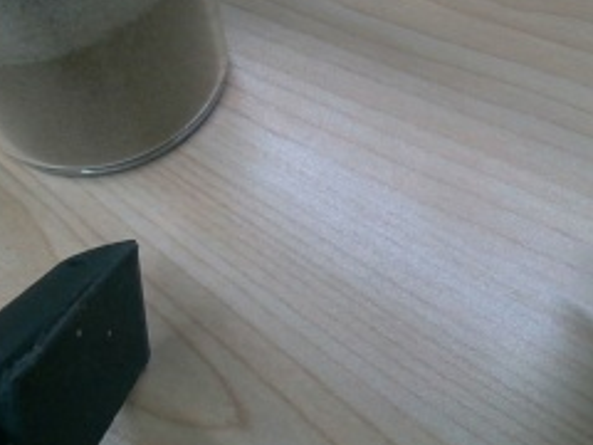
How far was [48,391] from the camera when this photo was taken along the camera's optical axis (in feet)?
0.201

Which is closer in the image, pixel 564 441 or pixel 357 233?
pixel 564 441

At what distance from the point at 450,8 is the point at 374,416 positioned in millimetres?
104

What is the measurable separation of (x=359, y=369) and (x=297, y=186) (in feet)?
0.131

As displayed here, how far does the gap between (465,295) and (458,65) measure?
0.195 ft

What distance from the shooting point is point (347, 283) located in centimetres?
10.1

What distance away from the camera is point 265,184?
113mm

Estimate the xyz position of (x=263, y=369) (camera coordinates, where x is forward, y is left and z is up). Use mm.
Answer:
(94, 6, -26)

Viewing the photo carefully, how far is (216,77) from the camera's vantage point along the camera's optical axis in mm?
117

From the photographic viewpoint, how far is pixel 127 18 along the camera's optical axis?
3.43 inches

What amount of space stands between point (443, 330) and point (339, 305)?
19mm

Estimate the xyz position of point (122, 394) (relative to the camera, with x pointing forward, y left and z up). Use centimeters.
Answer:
(8.0, 2.5, -2.5)

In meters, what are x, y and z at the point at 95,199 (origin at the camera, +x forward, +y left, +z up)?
(0.114, 0.041, 0.005)

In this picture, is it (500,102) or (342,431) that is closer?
(342,431)

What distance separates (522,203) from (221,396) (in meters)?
0.070

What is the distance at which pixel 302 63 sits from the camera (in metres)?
0.130

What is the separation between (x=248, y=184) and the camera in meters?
0.113

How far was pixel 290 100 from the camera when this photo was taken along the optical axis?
12.4 centimetres

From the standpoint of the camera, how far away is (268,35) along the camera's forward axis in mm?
135

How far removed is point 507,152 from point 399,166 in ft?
0.079

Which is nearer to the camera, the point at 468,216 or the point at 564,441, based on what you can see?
the point at 564,441
